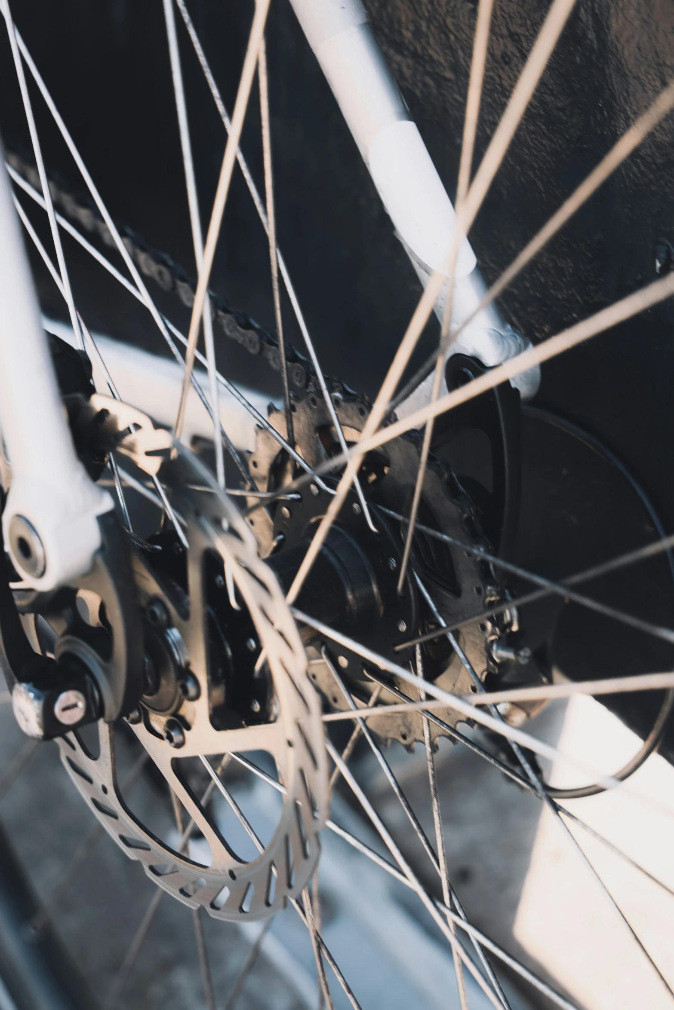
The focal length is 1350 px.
distance camera the disc brake rotor
[cm] Just the number.
39.5
distance from camera to the silver metal spoke at (271, 227), in cm? Just the number.
43.7
Estimate the distance from the camera to the point at (373, 321). [cm] Just the number.
59.4
Next, the distance between the silver metal spoke at (271, 227) and the disc brake rotor at (208, 695). [cm] Just the number.
15.3
Less than 100 cm between the lens and the bicycle chain?
Yes
How far is the point at (90, 97) from where the picture was taken, in cm? Just the number.
64.9
Need depth of the point at (387, 333) from the camera. [cm] Just the number.
58.8
Need depth of the point at (534, 456) from the camera. [cm] Just the number.
53.1
